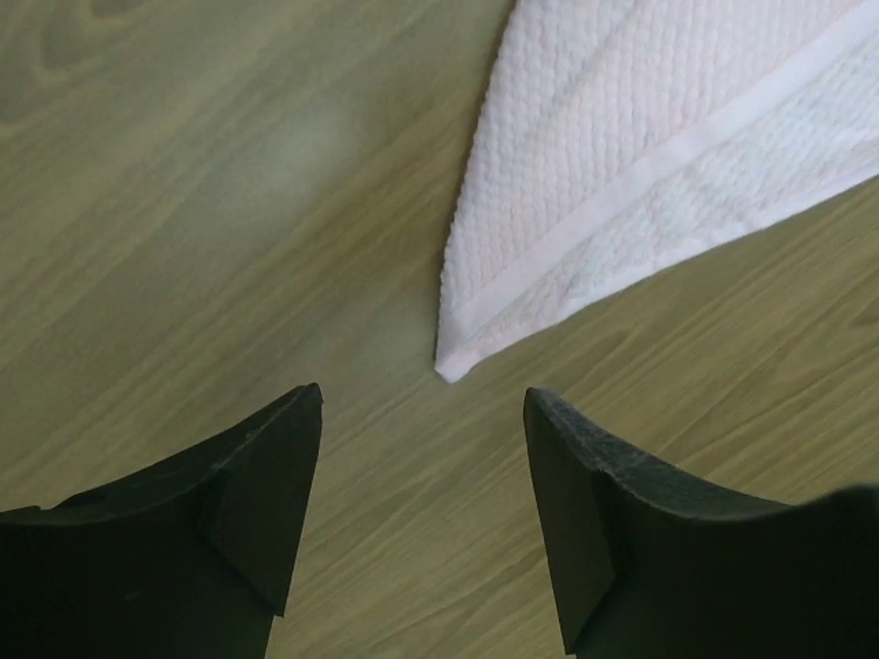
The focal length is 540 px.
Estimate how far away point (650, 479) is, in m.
0.082
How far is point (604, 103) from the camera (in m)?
0.195
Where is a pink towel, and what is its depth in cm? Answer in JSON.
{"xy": [651, 131], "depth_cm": 20.1}
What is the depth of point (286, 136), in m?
0.189
